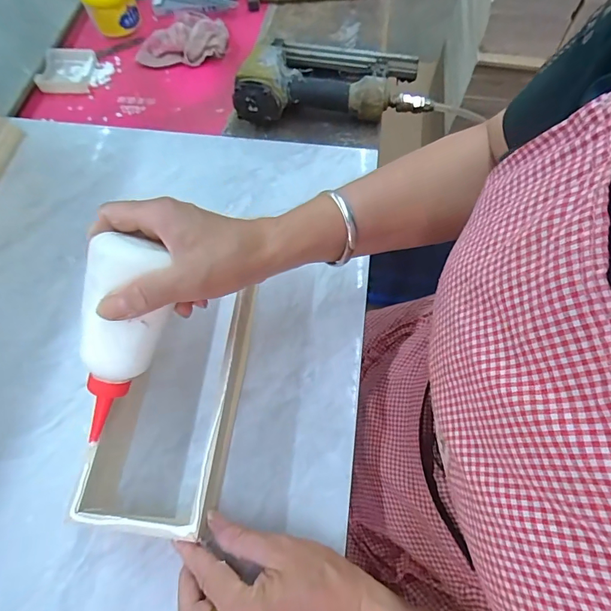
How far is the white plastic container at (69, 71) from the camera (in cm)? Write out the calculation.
Edge pixels: (35, 75), (91, 75)
Actual size ≈ 8.5 cm
Size in pixels = 91 − 35 = 56 px
Focal length ≈ 410 px
Distance from the camera = focal length × actual size ÷ size in pixels = 410 × 8.5 ÷ 56 = 62.2 cm
